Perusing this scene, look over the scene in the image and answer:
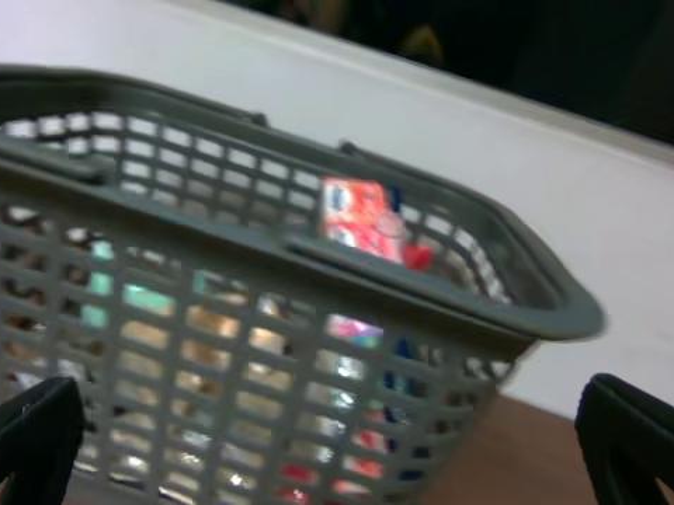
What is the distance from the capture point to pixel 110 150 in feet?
1.49

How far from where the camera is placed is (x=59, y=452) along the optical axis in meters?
0.09

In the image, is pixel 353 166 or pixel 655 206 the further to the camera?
pixel 655 206

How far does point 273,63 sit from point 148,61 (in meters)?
0.16

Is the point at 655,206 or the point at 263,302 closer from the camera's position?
the point at 263,302

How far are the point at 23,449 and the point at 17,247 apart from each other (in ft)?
0.69

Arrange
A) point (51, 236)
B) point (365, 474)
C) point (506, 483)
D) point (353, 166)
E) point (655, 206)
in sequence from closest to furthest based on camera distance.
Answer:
point (51, 236) < point (365, 474) < point (353, 166) < point (506, 483) < point (655, 206)

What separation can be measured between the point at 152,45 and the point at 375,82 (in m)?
0.28

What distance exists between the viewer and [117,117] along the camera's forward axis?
0.46m

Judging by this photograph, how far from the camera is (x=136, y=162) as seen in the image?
1.536ft

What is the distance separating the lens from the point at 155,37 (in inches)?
22.05

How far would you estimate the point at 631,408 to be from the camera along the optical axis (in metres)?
0.08

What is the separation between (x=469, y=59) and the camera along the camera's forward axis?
56.7 cm

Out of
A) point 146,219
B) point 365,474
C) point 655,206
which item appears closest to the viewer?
point 146,219

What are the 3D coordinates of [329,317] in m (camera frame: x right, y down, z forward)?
(-0.004, 0.033, 0.230)

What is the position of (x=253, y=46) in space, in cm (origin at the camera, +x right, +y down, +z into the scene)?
(-10.1, -24.8, 54.5)

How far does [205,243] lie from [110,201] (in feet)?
0.15

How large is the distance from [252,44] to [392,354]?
0.45 meters

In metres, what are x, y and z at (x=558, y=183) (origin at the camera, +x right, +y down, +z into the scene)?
(0.266, -0.084, 0.546)

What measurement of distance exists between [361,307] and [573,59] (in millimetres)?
501

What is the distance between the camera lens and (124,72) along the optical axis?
581 millimetres

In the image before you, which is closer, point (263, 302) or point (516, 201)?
point (263, 302)

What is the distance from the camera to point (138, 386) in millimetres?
265
